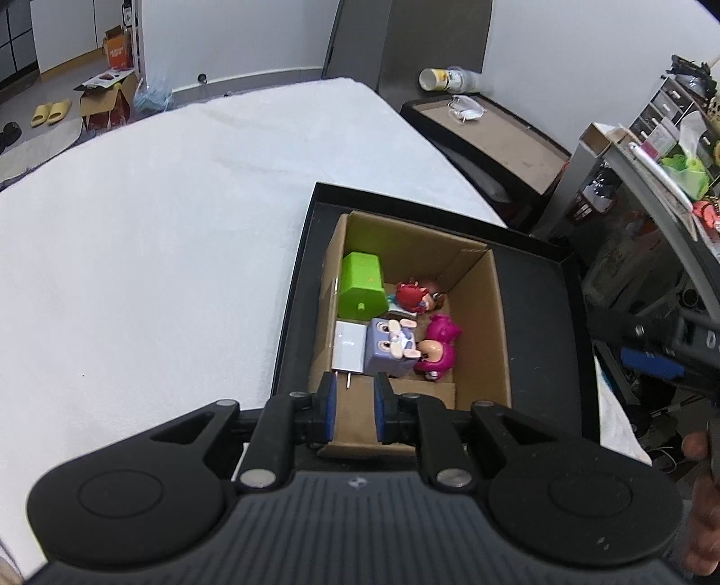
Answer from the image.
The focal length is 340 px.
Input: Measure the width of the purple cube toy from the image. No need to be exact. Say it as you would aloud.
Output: Two inches.
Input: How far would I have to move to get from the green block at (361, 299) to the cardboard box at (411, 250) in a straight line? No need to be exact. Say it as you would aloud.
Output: Three inches.
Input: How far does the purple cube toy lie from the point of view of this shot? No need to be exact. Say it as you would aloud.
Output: Eleven inches.
